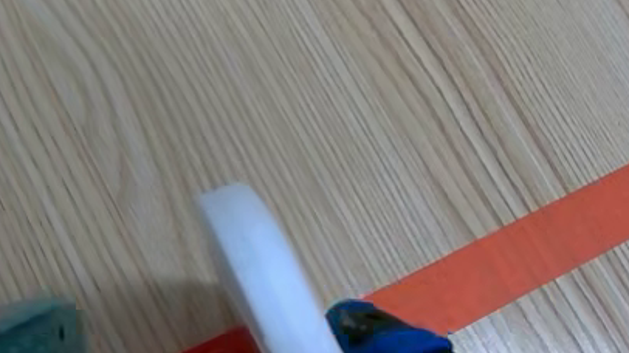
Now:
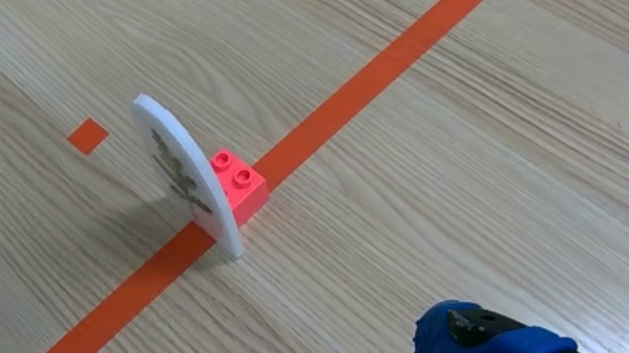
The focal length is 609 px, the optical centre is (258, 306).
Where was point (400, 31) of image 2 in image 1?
[526, 209]
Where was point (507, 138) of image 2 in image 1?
out of view
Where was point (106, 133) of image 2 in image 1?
out of view
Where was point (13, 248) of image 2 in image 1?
out of view
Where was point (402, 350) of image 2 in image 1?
out of view
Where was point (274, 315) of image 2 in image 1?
out of view
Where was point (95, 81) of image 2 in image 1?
out of view
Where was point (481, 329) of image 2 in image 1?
on the gripper
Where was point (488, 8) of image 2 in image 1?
out of view
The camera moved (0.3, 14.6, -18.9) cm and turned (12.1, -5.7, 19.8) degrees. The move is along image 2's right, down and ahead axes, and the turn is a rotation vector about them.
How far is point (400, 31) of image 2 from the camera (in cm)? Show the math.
In image 1: (526, 209)
Lens distortion: small
Without the rotation = (526, 209) rotated by (-12.1, 5.7, -19.8) degrees = (564, 237)
Shift in y = 237 - 31 = 206 px
Pixels from centre = 237 - 306 = -69 px
Depth = (focal length · move down - pixels from centre · move ahead) / shift = (609 · 14.6 - (-69) · (-18.9)) / 206 = (8891.4 - 1304.1) / 206 = 7587.3 / 206 = 36.8 cm
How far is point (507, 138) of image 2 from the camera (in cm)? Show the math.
In image 1: out of view, so can't triangulate
Estimated depth ≈ 32.9 cm
